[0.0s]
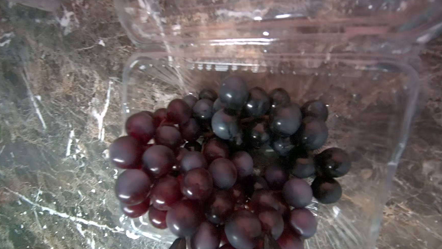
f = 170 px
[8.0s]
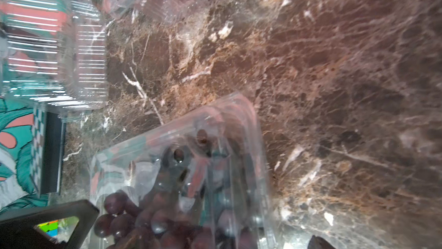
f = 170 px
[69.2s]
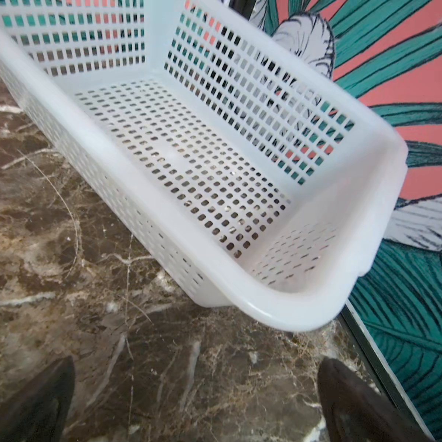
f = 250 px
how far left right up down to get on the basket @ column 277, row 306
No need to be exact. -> Needs 34 mm to the right and 13 mm up to point at the basket @ column 277, row 306.
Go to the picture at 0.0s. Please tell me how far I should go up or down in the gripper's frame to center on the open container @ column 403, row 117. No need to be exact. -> 52 mm up in the tool frame.
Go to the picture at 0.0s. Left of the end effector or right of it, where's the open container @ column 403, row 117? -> My answer: right.
